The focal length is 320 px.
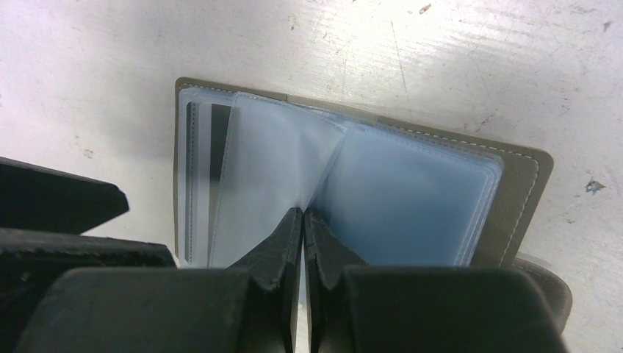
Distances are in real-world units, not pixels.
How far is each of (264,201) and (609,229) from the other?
134 millimetres

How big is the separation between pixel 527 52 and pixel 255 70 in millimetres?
106

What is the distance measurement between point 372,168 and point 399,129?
19 mm

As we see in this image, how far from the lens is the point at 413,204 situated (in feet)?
0.381

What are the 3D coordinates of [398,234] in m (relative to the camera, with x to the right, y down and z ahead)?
(0.034, 0.022, 0.121)

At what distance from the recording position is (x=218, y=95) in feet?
0.496

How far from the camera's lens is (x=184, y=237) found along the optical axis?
0.592ft

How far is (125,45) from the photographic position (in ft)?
0.550

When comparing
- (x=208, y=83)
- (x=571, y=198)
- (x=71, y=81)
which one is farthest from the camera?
(x=71, y=81)

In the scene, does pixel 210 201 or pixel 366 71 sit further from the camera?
pixel 210 201

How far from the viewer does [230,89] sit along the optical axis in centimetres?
15.2

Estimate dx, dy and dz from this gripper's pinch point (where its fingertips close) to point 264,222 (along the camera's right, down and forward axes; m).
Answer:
(-0.019, 0.004, 0.007)

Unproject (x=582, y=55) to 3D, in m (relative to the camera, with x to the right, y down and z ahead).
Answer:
(0.088, -0.039, 0.102)

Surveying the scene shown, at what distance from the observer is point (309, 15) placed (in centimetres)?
12.9

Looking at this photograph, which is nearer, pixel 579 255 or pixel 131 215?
pixel 579 255

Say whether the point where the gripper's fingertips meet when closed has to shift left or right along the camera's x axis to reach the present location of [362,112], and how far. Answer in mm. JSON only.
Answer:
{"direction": "right", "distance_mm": 25}

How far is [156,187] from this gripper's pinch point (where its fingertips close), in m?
0.096

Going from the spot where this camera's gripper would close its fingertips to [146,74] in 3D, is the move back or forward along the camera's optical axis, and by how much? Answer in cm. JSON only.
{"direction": "forward", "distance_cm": 1.9}

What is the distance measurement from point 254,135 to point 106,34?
0.104 metres

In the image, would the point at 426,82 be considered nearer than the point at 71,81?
Yes

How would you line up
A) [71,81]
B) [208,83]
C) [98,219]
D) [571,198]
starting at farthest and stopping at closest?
[71,81] > [208,83] > [98,219] > [571,198]

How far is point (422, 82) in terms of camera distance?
0.397ft

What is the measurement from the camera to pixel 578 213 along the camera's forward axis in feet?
0.373

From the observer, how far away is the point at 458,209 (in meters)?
0.108

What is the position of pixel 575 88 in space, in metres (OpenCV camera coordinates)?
(0.088, -0.029, 0.104)

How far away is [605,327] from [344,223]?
0.347 feet

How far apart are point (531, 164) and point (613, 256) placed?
0.044 metres
